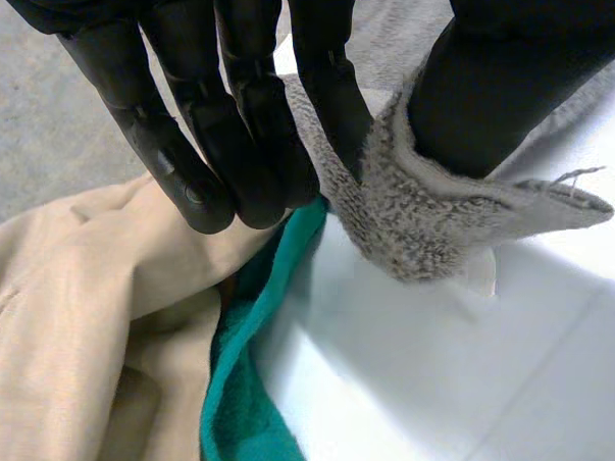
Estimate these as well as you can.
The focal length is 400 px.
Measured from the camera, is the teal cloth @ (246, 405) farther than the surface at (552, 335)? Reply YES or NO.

YES

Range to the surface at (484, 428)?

127 millimeters

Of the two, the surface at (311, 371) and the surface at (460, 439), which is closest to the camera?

the surface at (460, 439)

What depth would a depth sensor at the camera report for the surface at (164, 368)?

168 millimeters

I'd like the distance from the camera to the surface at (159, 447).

154 millimeters

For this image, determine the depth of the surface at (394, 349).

164 millimeters

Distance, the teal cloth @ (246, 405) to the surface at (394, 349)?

74 millimeters

